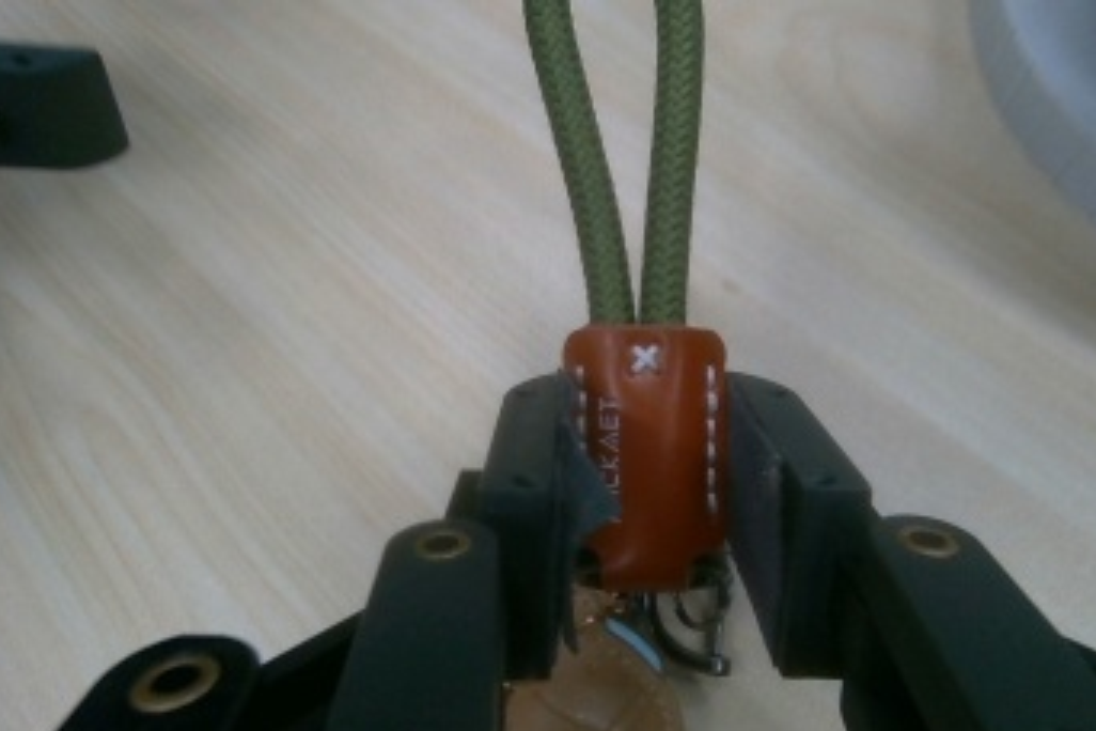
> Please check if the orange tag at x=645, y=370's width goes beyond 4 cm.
Nope
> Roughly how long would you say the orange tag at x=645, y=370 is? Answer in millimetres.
Maybe 33 mm.
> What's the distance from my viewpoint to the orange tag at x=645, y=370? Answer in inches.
It's 3.3 in away.
